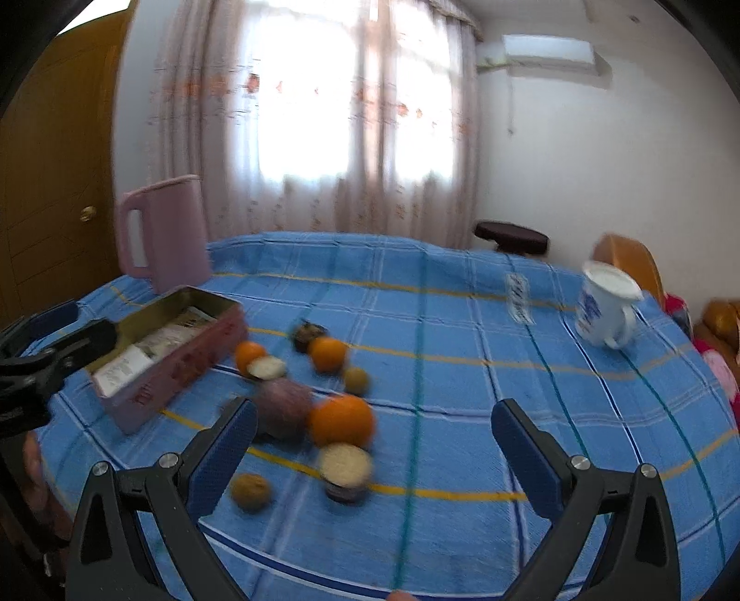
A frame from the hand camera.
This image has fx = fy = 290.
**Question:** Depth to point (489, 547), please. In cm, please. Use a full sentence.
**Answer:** The range from the camera to point (489, 547) is 12.4 cm.

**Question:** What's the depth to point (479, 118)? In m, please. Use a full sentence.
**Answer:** From where the picture was taken, point (479, 118) is about 1.914 m away.

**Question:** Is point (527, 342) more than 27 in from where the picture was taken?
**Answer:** nope

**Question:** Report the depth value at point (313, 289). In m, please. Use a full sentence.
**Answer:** From where the picture was taken, point (313, 289) is about 0.440 m away.

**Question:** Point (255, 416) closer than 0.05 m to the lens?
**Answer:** nope

